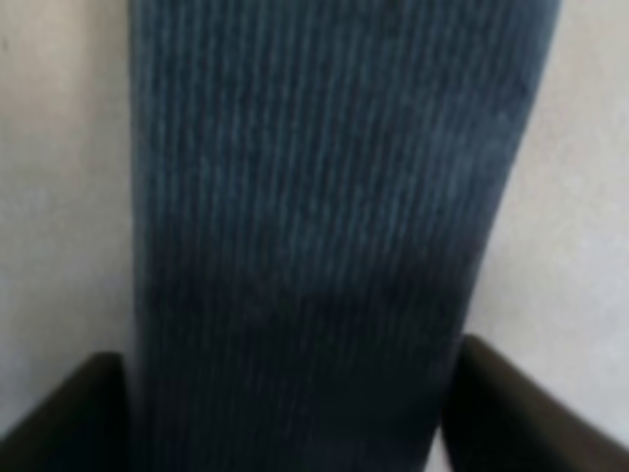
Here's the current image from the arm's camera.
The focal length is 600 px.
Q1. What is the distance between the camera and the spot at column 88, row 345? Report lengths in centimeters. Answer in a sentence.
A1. I'd say 12.6 cm.

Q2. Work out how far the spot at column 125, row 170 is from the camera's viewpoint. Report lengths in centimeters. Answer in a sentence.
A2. I'd say 11.1 cm.

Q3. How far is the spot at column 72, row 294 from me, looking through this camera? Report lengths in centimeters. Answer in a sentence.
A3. Its depth is about 12.0 cm.

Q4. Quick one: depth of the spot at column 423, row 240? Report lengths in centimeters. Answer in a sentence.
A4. I'd estimate 9.0 cm.

